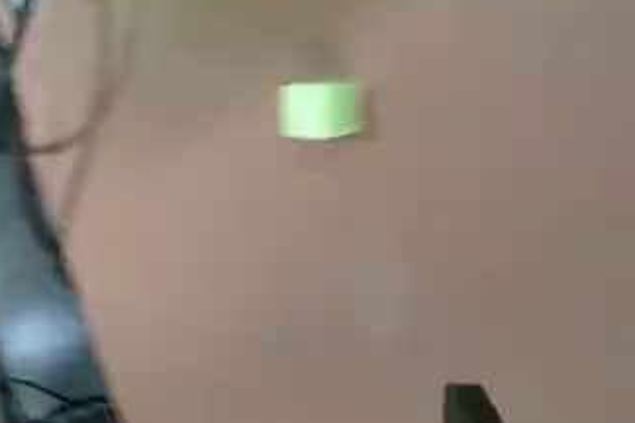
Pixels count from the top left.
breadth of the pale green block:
0.9 inches
